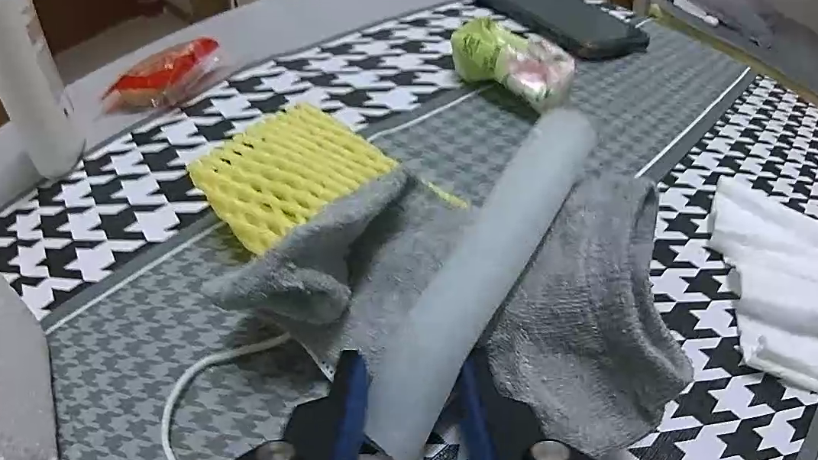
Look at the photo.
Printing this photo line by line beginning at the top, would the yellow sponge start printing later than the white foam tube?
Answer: no
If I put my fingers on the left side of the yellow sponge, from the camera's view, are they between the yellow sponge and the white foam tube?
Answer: no
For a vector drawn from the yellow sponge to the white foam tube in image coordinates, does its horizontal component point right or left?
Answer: right
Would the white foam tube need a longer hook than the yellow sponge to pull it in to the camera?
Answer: no
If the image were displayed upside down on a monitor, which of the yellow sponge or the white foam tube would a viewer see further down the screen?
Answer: the yellow sponge
